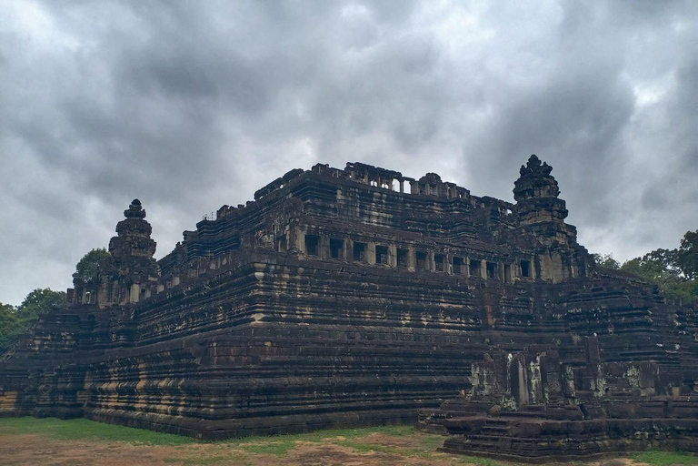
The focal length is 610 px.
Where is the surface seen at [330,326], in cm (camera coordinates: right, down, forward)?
(-78, 391, 2575)

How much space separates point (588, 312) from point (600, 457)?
18.9 metres

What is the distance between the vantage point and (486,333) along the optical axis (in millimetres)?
30031

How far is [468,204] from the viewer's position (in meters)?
44.8

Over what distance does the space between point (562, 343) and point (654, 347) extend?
14.4 feet

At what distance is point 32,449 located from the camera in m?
18.0

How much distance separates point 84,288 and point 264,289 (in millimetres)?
28882

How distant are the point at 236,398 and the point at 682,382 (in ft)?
46.7

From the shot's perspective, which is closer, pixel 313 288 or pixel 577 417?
pixel 577 417

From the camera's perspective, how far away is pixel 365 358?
23.8 m

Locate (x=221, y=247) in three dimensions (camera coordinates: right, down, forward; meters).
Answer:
(-9.30, 1.03, 44.69)

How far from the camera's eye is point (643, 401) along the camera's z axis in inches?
690

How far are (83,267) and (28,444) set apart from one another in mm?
63725

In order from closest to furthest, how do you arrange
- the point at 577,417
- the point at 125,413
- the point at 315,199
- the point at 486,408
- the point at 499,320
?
1. the point at 577,417
2. the point at 486,408
3. the point at 125,413
4. the point at 499,320
5. the point at 315,199

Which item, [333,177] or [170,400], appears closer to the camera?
[170,400]

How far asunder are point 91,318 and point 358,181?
20.2 m

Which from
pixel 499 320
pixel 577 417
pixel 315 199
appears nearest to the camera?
pixel 577 417

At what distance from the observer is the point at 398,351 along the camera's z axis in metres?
24.7

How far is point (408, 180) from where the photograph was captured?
44.8 m

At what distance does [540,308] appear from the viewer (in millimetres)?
33531

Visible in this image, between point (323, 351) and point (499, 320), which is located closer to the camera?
point (323, 351)

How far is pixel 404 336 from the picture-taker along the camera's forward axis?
26.8 meters

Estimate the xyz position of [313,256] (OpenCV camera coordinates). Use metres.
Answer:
(-1.82, 1.18, 31.17)
